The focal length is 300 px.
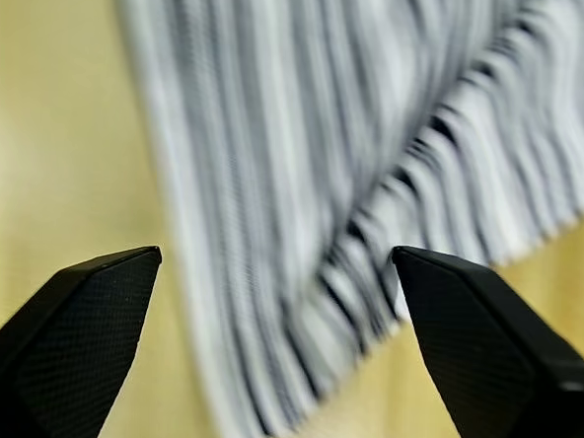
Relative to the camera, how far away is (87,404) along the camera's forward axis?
61 millimetres

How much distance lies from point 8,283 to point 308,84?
144mm

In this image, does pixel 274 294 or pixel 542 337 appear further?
pixel 274 294

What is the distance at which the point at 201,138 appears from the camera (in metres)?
0.12

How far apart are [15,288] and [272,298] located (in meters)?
0.10

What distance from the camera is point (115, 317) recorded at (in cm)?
7.2

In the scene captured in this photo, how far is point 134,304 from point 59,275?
23mm

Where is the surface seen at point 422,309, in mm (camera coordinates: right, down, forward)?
(37, 25, 84)

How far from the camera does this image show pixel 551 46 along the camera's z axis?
14.1cm

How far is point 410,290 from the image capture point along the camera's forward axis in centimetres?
9.2

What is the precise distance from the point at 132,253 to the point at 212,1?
0.332ft

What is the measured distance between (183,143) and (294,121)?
0.05 metres

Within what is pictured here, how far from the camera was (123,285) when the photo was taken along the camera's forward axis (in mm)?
75

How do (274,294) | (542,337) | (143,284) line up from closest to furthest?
(542,337)
(143,284)
(274,294)

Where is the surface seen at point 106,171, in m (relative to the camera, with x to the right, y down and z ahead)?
(-0.073, -0.019, 0.116)

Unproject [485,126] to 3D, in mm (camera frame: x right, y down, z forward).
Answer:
(86, -41, 140)

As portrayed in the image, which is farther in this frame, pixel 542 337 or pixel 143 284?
pixel 143 284

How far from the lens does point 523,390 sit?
51mm

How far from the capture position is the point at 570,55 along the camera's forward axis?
14.3 centimetres

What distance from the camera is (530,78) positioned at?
14.3 centimetres

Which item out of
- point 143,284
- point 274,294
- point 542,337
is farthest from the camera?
point 274,294

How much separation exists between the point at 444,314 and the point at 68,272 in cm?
8.8
